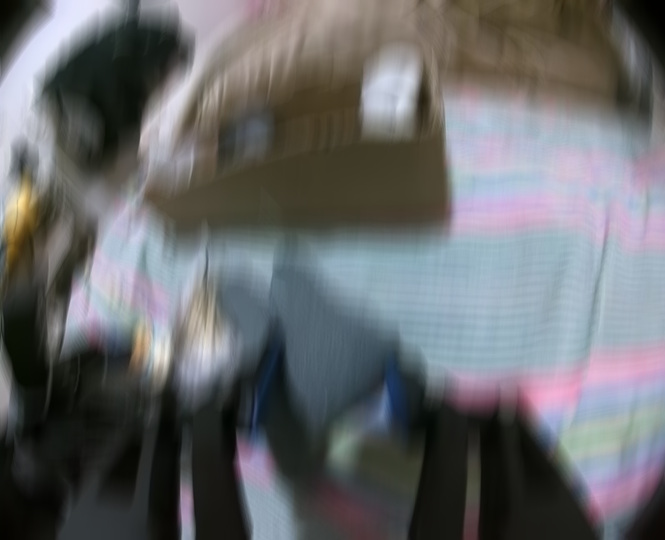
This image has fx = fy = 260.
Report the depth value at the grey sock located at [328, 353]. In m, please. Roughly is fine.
0.10 m.
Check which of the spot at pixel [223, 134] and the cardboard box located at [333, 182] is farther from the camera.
The spot at pixel [223, 134].
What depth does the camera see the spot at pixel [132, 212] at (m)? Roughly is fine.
0.33 m.
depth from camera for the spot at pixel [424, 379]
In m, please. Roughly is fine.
0.08 m.
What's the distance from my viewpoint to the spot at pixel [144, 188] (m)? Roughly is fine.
0.19 m.
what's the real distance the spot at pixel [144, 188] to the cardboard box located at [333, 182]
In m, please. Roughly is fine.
0.20 m.
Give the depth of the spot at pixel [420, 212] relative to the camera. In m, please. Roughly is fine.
0.13 m.
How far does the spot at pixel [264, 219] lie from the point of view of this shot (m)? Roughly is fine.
0.17 m.
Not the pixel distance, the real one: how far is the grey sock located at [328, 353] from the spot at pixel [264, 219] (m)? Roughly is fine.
0.11 m.
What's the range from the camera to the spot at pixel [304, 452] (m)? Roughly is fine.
0.12 m.
